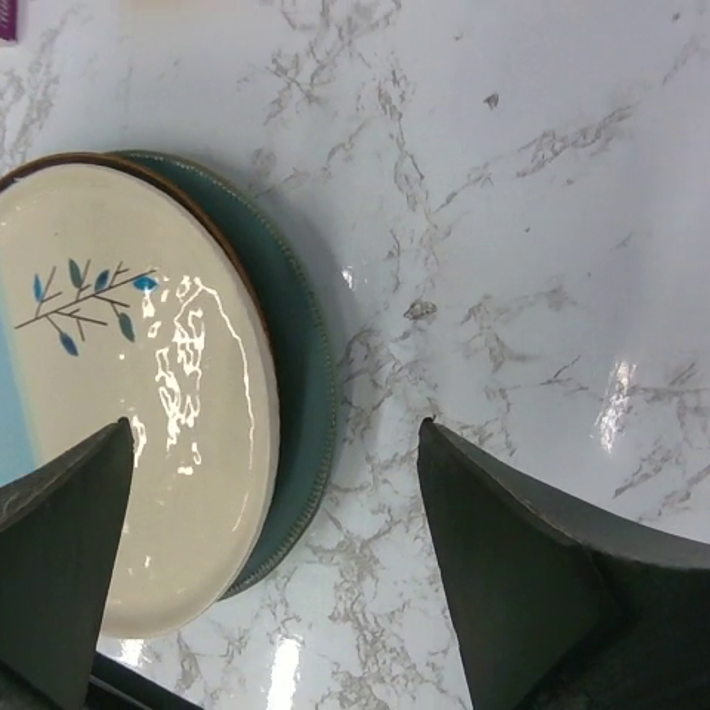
Horizontally, the glossy dark teal plate seen at (306, 372) is offset from the gripper to the right.
In the gripper's forward direction, the gap from the tips to the glossy dark teal plate seen at (306, 372) measures 6.7 cm.
